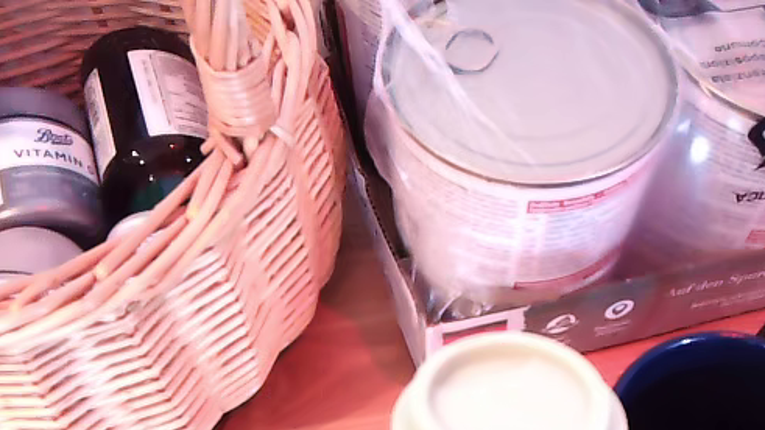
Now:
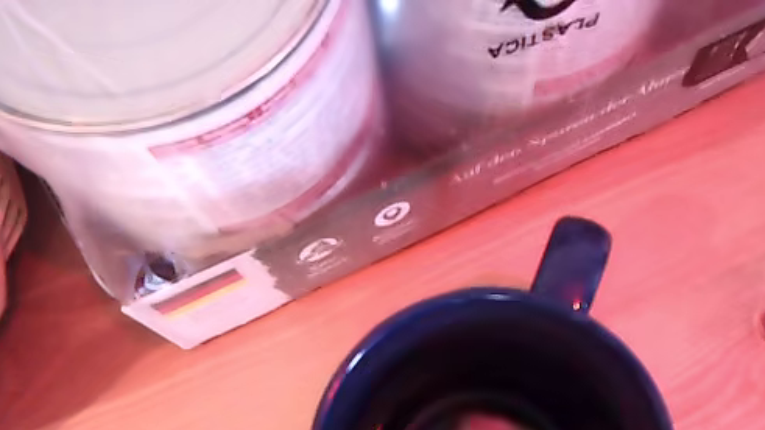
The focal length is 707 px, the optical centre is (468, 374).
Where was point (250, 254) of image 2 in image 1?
[523, 310]
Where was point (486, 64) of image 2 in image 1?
[723, 210]
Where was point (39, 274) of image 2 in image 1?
[322, 317]
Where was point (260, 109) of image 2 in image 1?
[603, 193]
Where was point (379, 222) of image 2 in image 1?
[608, 313]
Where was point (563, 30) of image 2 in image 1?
out of view
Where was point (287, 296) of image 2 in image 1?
hidden
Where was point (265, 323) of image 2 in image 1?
hidden
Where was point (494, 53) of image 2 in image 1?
[739, 198]
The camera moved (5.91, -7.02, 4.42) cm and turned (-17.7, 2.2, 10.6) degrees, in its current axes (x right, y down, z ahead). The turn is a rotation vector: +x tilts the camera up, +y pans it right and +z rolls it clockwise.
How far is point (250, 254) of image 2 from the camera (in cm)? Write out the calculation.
In image 1: (523, 310)
Lens distortion: small
Without the rotation = (523, 310) rotated by (17.7, -2.2, -10.6) degrees = (464, 70)
Shift in x = 464 - 250 = 214 px
Pixels from centre = 464 - 468 = -4 px
Depth = (focal length × move right - pixels from centre × move ahead) / shift = (707 × 5.91 - (-4) × 4.42) / 214 = (4178.37 - (-17.68)) / 214 = 4196.05 / 214 = 19.6 cm
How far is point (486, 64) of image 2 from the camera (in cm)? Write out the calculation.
In image 1: (723, 210)
Lens distortion: small
Without the rotation = (723, 210) rotated by (17.7, -2.2, -10.6) degrees = (666, -92)
Shift in x = 666 - 486 = 180 px
Pixels from centre = 666 - 468 = 198 px
Depth = (focal length × move right - pixels from centre × move ahead) / shift = (707 × 5.91 - 198 × 4.42) / 180 = (4178.37 - 875.16) / 180 = 3303.21 / 180 = 18.4 cm
